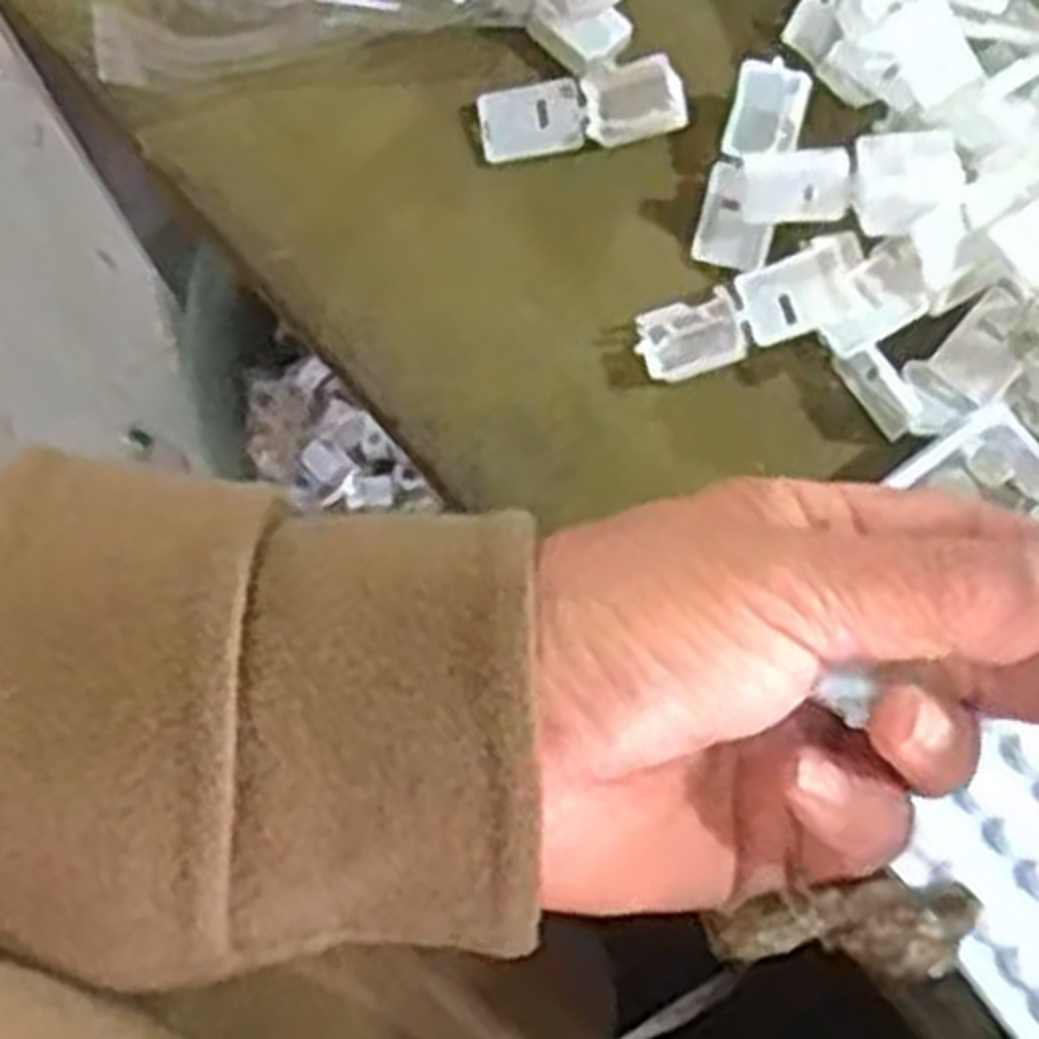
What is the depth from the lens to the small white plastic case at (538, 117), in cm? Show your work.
Edges: (478, 132), (586, 112)
True size parallel to the image plane ≈ 3.0 cm
Apparent size = √((586 - 478)² + (132 - 112)²) = 110 px
Focal length ≈ 1520 px
Distance from the camera = focal length · true size / apparent size = 1520 · 3.0 / 110 = 41.5 cm
